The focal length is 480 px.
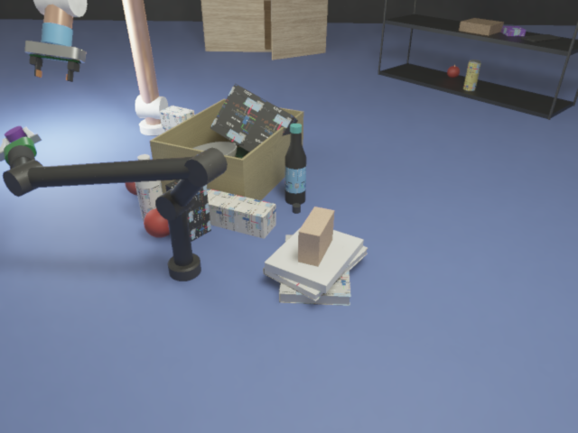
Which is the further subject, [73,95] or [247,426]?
[73,95]

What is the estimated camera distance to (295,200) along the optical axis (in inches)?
53.62

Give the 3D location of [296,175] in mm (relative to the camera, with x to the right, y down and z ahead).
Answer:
(21, -114, 1319)

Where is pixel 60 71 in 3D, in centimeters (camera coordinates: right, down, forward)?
(-121.3, -77.1, 253.8)

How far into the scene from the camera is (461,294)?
104.9 centimetres

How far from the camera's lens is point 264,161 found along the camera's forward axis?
1.352 m

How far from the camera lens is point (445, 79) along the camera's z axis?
2370mm

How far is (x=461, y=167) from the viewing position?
158.1 cm

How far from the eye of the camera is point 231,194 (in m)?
1.289

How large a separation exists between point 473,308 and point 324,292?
1.053 feet

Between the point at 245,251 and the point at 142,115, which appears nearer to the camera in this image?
the point at 245,251

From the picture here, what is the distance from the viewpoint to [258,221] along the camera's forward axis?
1.205 meters

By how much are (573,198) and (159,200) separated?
46.57 inches

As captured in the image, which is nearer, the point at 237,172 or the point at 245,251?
the point at 245,251

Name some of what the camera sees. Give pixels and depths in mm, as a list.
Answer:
- bottle (295,168): 1307 mm
- box (241,214): 1217 mm

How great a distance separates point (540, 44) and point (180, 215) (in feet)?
5.517

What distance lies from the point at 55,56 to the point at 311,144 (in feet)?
2.848

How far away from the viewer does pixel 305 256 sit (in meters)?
1.023
